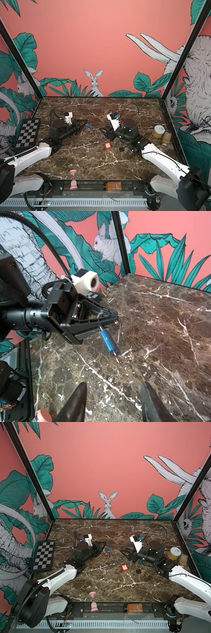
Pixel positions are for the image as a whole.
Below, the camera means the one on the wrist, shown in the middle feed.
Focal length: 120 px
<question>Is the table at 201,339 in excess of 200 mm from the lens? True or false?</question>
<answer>True.</answer>
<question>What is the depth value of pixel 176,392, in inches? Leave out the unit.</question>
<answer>10.3</answer>
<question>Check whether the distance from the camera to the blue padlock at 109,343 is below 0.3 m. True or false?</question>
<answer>True.</answer>
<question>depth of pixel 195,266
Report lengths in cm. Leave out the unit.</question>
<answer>47.1</answer>
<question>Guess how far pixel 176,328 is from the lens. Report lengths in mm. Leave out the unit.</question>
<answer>383</answer>
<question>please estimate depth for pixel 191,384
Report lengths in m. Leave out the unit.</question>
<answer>0.263</answer>
